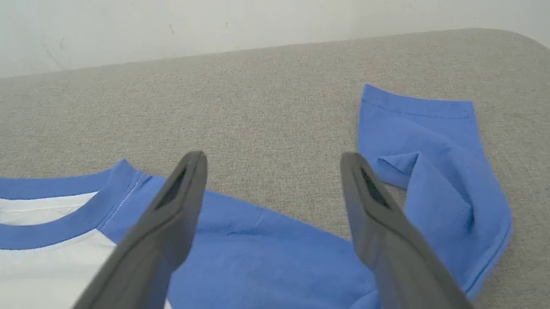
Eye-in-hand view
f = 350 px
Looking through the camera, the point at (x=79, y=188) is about 30.0 centimetres away.
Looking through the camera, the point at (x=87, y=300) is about 6.7 centimetres away.
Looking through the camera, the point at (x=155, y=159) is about 32.0 centimetres away.
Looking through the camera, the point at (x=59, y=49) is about 68.6 centimetres away.
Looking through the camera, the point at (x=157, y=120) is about 36.9 centimetres away.
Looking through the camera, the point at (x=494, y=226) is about 22.5 centimetres away.
